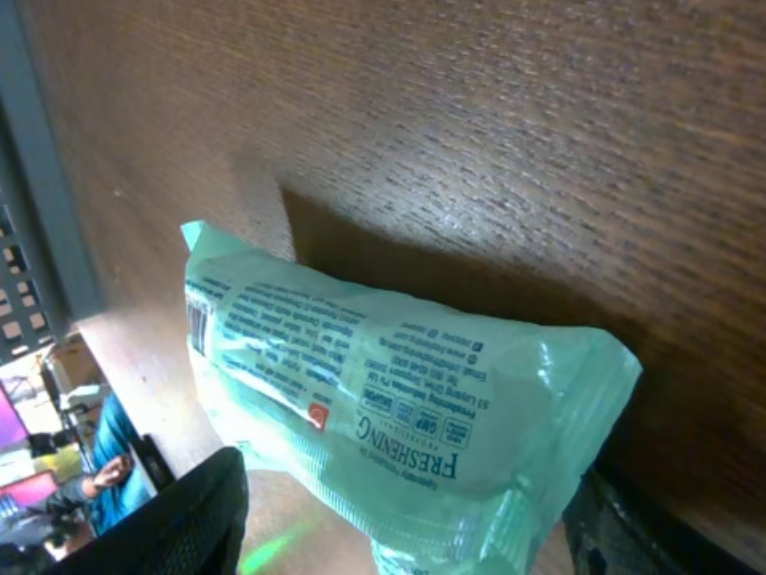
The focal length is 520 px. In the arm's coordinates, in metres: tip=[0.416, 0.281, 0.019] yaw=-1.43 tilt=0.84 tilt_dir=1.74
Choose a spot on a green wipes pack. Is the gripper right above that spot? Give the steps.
Green wipes pack: pixel (434, 412)
Going straight down, the gripper lands at: (402, 476)
Offset right in the image ≈ 0.005 m
Offset up in the image ≈ 0.015 m
Image right, in the arm's axes = (cos(yaw), sin(yaw)) = (cos(-1.43), sin(-1.43)) = (0.140, -0.990)
Image up, in the arm's axes = (-sin(yaw), cos(yaw)) = (0.990, 0.140)
Move = offset right × image right + offset up × image up = 0.005 × (0.140, -0.990) + 0.015 × (0.990, 0.140) = (0.016, -0.003) m
New position = tip + move = (0.416, 0.281) + (0.016, -0.003) = (0.432, 0.278) m
Length of the move = √(0.016² + (-0.003)²) = 0.016 m
Lined up (within 0.02 m)? 0.016 < 0.02, so yes
